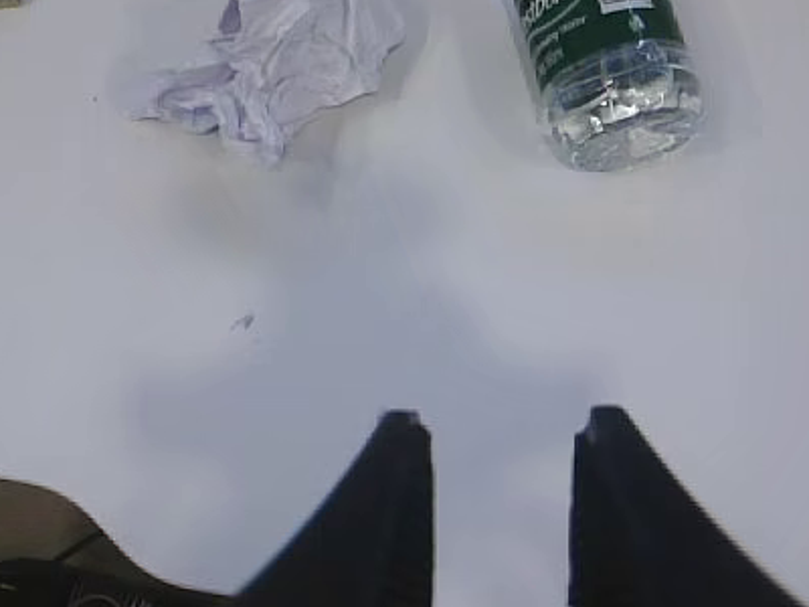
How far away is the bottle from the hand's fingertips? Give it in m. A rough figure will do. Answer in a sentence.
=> Right now, the bottle is 0.28m from the gripper tips.
